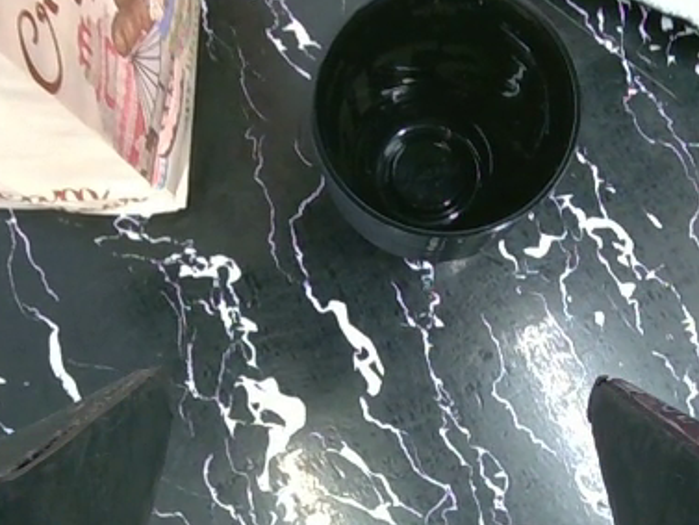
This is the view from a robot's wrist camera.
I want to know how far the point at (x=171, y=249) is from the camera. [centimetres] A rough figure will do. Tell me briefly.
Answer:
Looks like 38 centimeters.
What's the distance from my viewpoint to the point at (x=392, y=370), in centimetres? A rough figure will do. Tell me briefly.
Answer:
Roughly 37 centimeters from the viewpoint.
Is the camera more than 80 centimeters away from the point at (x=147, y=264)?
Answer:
no
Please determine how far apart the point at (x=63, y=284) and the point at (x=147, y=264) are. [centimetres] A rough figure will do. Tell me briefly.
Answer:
About 4 centimeters, straight-line.
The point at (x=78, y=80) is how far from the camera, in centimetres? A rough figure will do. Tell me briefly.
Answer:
About 24 centimeters from the camera.
